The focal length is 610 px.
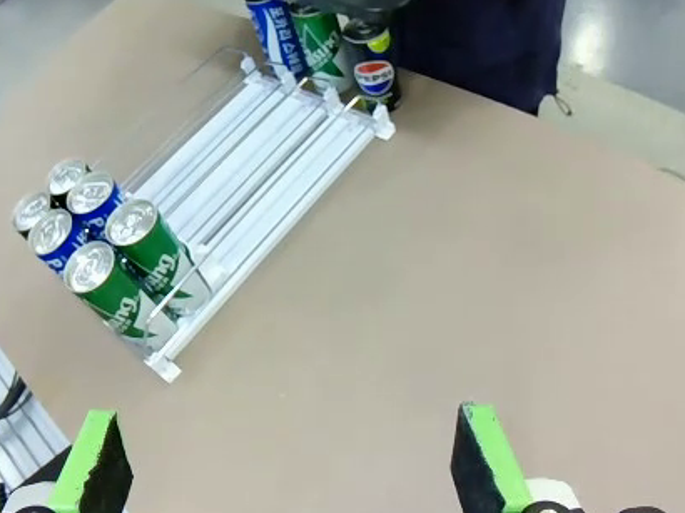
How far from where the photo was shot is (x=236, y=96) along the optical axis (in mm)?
785

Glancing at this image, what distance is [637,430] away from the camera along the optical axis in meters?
0.46

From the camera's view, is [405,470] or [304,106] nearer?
[405,470]

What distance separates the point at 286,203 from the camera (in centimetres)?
66.6

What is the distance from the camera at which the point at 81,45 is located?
99.1 cm

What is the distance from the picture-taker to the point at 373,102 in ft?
2.30

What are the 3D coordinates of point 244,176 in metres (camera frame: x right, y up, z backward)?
(-0.114, 0.094, -0.703)

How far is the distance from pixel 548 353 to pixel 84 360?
0.48 m

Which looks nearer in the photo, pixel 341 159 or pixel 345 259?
pixel 345 259

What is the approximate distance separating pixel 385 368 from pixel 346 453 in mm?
85

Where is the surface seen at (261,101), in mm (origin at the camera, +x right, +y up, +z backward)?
(-105, 202, -769)

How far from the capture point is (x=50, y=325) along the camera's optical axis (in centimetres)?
65.6

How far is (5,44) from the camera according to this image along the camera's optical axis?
3047 mm

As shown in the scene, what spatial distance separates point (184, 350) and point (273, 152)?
259 mm

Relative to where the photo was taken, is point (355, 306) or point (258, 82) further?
point (258, 82)

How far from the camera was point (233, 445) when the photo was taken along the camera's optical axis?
21.05 inches

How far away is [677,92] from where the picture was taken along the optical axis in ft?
5.84

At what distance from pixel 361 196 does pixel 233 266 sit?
157 millimetres

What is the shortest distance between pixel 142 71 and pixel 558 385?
29.69 inches

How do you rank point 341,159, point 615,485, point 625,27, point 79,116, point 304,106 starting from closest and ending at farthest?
point 615,485 → point 341,159 → point 304,106 → point 79,116 → point 625,27

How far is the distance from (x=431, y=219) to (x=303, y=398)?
0.22 meters

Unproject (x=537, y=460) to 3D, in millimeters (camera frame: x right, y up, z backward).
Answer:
(163, -170, -470)

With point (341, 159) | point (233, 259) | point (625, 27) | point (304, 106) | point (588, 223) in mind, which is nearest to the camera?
point (588, 223)
